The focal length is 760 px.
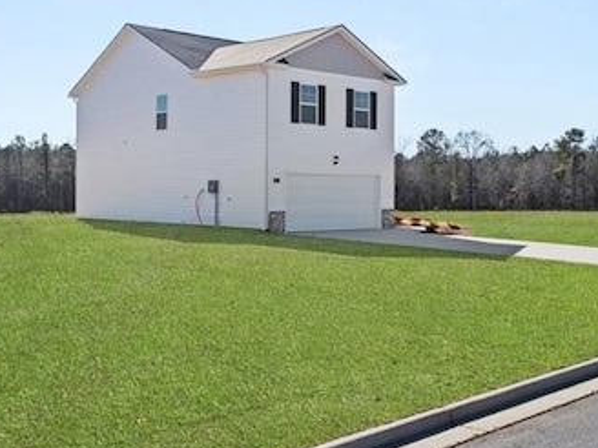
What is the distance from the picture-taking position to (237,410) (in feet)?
17.5

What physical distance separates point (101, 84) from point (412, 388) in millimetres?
20946

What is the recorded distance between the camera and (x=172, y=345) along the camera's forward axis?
7.03 metres

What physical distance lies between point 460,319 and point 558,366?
1858 millimetres

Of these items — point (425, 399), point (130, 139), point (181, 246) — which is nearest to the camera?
point (425, 399)

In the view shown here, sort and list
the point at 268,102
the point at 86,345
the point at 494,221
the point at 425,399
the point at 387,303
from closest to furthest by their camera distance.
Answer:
the point at 425,399
the point at 86,345
the point at 387,303
the point at 268,102
the point at 494,221

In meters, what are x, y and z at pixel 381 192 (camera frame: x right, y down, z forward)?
(2.50, -0.96, 22.76)

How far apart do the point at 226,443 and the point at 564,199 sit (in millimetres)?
50340

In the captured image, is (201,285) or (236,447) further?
(201,285)

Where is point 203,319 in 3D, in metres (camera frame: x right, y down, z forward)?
(-0.98, 0.98, 8.06)

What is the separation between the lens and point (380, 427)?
5.11m

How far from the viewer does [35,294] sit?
904 centimetres

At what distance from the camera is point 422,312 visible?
8799 mm

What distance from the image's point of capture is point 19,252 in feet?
41.8

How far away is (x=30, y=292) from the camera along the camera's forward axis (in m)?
9.14

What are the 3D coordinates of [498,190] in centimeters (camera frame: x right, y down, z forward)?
(1342, -225, 5047)

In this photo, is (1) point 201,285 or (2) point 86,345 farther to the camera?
(1) point 201,285

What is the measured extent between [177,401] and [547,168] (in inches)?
1957

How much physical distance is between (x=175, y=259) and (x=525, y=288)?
551cm

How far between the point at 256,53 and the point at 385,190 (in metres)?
5.64

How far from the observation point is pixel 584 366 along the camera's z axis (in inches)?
266

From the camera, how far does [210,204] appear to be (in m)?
21.3

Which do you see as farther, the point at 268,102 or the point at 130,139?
the point at 130,139
